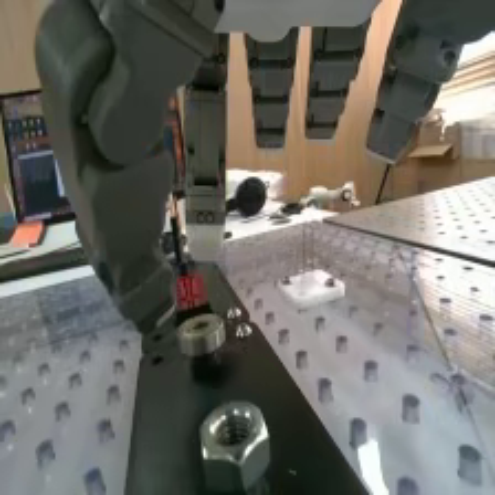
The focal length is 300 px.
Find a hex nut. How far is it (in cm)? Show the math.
Position in the image: (241, 456)
Edge pixels: (201, 450), (267, 443)
Size in the image = √((267 - 201)² + (450 - 443)²) = 66 px
Actual size ≈ 1.8 cm
Distance = focal length · actual size / size in the image = 300 · 1.8 / 66 = 8.2 cm
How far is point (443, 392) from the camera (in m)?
0.122
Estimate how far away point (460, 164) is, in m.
2.559
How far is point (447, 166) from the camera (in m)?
2.538
